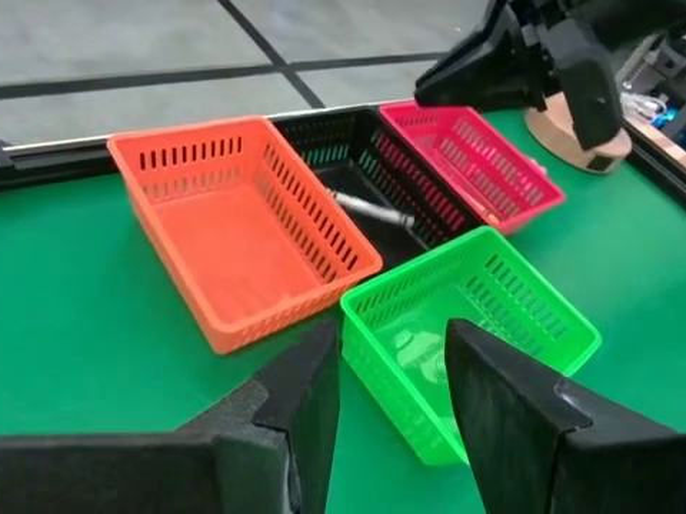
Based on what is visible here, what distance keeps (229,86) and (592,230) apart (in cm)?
157.0

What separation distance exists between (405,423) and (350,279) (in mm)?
90

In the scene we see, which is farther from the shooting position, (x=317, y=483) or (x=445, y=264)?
(x=445, y=264)

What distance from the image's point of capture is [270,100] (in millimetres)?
1777

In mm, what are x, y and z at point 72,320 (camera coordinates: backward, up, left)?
(-266, -36, 155)

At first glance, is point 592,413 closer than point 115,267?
Yes

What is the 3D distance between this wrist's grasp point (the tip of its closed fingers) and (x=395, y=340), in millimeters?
218

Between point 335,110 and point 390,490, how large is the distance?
0.288 metres

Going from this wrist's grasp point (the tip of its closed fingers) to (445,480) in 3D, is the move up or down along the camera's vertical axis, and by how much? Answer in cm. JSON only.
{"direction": "down", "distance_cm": 11.3}

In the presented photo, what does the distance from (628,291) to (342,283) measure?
12.95 inches

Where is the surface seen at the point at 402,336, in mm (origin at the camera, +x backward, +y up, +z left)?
(-326, -56, -42)

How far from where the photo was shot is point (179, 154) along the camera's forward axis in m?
0.313

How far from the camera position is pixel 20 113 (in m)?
1.388

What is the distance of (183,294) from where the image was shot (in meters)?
0.292

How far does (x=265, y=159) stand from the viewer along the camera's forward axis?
13.59 inches

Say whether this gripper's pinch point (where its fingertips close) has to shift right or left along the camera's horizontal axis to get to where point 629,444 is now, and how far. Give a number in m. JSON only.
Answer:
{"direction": "right", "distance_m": 0.017}

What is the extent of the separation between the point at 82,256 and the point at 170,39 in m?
1.854

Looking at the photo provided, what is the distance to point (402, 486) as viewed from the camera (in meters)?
0.263

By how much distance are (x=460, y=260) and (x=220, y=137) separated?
0.638 ft

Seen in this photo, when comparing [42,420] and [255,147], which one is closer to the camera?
[42,420]

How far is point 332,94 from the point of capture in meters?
1.909

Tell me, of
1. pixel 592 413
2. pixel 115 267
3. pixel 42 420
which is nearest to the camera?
pixel 592 413

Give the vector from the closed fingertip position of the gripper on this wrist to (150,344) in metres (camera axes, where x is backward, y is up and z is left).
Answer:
(-0.161, -0.031, 0.124)

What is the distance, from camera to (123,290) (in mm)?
287

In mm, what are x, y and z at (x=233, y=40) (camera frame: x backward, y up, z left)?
(-1969, 919, 464)

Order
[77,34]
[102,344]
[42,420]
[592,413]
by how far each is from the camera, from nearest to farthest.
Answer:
[592,413] → [42,420] → [102,344] → [77,34]

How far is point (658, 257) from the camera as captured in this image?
0.498 meters
